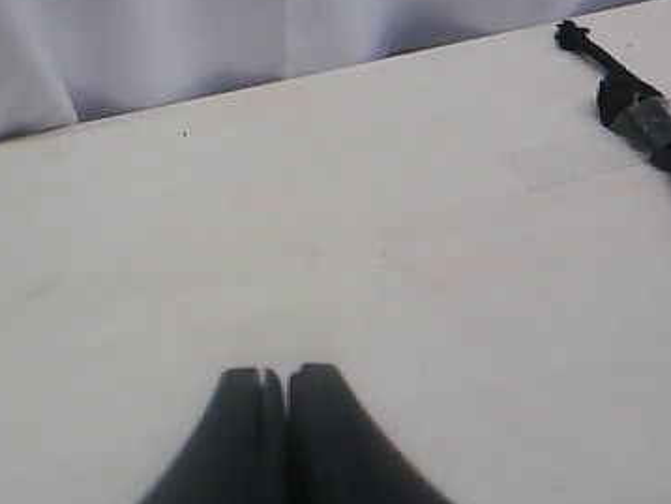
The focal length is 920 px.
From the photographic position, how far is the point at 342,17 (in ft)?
1.821

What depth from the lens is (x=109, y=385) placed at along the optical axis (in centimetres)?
42.7

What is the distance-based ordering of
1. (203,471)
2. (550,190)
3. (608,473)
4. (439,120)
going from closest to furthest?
1. (203,471)
2. (608,473)
3. (550,190)
4. (439,120)

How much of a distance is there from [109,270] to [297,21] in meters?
0.190

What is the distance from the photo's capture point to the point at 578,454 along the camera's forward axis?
0.400m

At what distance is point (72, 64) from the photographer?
1.717 feet

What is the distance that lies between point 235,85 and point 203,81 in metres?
0.021

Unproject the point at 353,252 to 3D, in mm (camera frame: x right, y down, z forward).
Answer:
(9, 0, 477)

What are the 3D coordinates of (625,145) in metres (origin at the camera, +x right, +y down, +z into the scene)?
(0.160, -0.059, 0.523)

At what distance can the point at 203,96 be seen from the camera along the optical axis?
1.859 feet

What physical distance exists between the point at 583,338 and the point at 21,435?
26.1 cm

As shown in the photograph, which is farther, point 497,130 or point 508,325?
point 497,130

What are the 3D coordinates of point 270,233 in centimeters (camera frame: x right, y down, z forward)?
(-3.4, -1.0, 48.7)

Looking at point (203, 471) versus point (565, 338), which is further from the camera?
point (565, 338)

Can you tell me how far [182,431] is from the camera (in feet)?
1.345

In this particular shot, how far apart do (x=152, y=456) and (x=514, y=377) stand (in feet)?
0.542

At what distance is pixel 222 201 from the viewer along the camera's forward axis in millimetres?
504

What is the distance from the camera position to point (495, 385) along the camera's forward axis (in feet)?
1.388

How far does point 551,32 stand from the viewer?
0.594 meters

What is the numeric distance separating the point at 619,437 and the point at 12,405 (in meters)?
0.270

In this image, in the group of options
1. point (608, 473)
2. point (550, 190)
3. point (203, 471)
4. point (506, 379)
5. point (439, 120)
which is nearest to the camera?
point (203, 471)

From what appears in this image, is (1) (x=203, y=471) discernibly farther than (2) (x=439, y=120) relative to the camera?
No

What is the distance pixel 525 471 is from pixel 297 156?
0.221m
